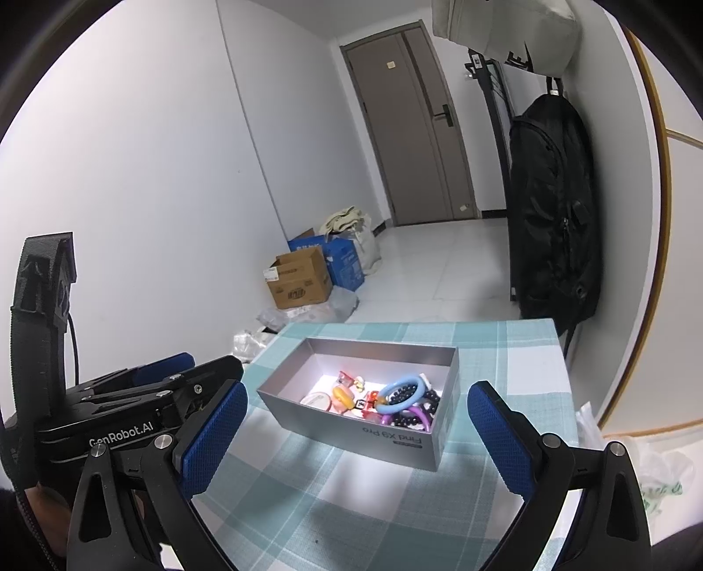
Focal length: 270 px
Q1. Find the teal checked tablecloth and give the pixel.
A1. x=352, y=496

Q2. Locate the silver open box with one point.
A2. x=396, y=444

